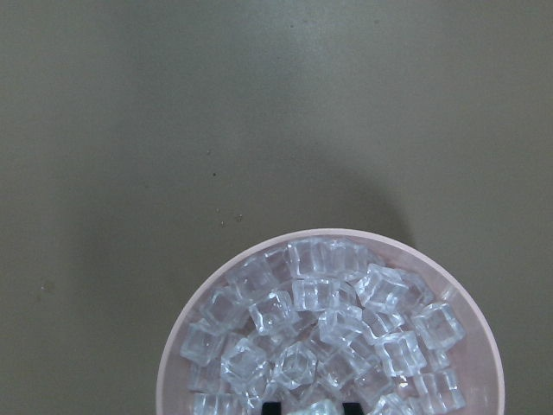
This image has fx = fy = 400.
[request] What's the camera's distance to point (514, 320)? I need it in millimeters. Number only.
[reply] 329
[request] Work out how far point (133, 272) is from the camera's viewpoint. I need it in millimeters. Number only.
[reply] 324
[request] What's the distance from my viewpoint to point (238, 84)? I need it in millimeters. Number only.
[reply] 317
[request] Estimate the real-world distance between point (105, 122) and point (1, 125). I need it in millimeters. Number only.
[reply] 83
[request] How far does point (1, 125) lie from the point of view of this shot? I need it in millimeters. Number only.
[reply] 316
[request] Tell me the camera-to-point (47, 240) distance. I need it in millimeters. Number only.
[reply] 322
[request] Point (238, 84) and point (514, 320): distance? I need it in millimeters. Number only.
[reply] 296
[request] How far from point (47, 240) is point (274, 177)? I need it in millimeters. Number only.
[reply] 190
